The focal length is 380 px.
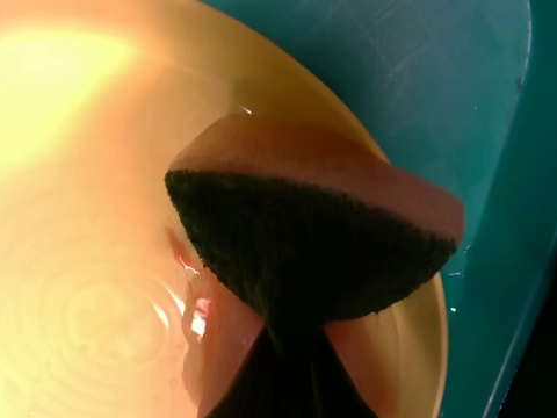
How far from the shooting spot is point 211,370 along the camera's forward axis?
4.61 inches

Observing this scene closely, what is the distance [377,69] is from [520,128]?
0.122 feet

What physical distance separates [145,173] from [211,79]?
31mm

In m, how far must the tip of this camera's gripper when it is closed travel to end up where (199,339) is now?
0.034

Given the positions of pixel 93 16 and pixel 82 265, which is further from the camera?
pixel 82 265

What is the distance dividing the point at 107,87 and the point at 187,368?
0.278 feet

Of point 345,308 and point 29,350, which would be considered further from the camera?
point 29,350

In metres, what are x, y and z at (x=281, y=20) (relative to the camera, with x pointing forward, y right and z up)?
(0.089, 0.001, 0.045)

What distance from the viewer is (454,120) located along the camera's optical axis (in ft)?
0.300

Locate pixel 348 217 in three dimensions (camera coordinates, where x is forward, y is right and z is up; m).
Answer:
(0.077, 0.015, -0.002)

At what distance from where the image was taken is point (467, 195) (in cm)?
9.6

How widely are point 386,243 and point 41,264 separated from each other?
9.9cm

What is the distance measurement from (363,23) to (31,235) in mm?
107

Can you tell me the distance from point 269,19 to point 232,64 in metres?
0.014

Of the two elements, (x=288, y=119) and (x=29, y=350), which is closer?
(x=288, y=119)

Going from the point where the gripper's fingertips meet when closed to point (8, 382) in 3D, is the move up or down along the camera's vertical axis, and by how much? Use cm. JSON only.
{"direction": "down", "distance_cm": 2.3}

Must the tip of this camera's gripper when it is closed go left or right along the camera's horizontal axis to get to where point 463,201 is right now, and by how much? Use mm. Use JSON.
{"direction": "right", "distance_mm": 45}

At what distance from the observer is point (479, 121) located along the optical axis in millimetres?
91

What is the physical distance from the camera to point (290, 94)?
0.301 feet

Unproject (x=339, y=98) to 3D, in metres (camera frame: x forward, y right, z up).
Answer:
(0.092, 0.015, 0.027)

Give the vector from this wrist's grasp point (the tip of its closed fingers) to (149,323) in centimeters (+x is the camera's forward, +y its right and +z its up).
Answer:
(2.0, -4.2, 0.0)

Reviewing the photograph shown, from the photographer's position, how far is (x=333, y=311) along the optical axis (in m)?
0.081

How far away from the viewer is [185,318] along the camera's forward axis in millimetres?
113

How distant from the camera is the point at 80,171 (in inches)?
4.08

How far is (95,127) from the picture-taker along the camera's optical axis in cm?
10.0
